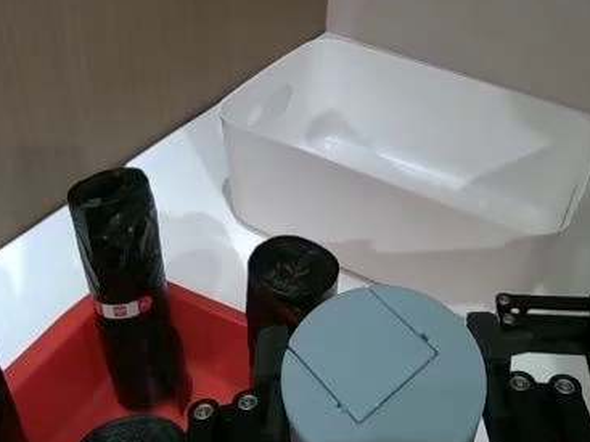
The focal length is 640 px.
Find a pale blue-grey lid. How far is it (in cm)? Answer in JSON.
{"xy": [381, 378], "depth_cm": 16.5}
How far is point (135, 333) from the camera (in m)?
0.382
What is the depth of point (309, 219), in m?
0.516
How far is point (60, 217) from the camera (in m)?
0.563
